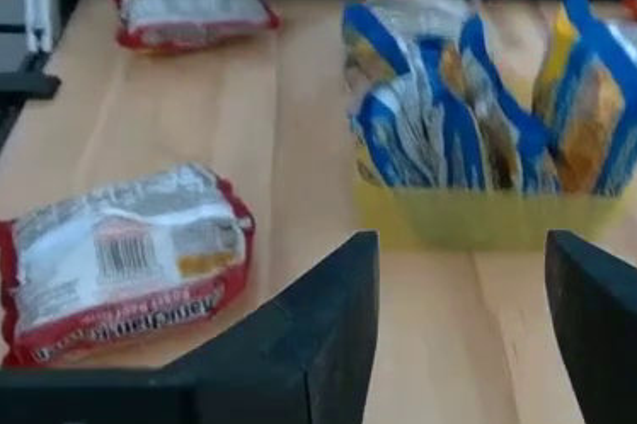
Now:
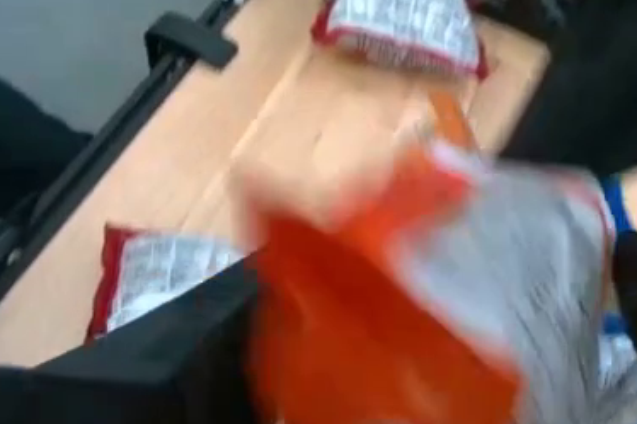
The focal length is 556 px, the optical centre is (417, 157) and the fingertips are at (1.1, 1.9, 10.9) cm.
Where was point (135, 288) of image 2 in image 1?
[31, 243]
